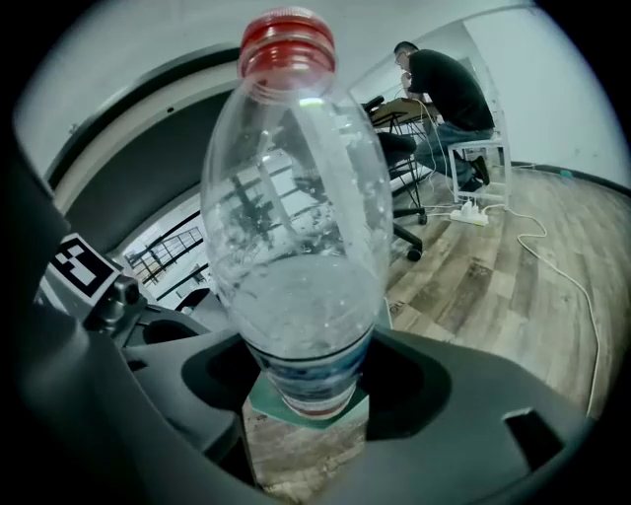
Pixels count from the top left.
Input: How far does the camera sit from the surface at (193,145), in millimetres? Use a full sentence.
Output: Seen from the camera, the surface at (193,145) lies at a depth of 331mm.
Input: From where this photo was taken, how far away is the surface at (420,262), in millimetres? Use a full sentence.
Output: The distance from the camera to the surface at (420,262) is 554mm.
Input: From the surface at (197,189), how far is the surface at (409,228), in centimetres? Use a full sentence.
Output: The surface at (197,189) and the surface at (409,228) sit about 122.0cm from each other.
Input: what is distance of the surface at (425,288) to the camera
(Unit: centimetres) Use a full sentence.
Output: Relative to the camera, the surface at (425,288) sits at a depth of 44.8cm.
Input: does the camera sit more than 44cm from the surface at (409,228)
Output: Yep
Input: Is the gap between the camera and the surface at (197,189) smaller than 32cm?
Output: Nope
